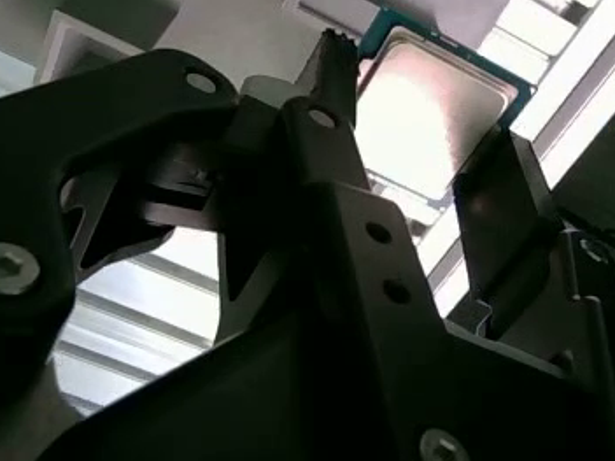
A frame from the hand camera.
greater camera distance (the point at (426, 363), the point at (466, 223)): The point at (466, 223)
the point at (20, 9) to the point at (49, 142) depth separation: 18.3 cm
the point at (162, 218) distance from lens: 11.2 cm
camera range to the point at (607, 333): 9.5 cm
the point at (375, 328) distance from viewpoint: 7.6 cm
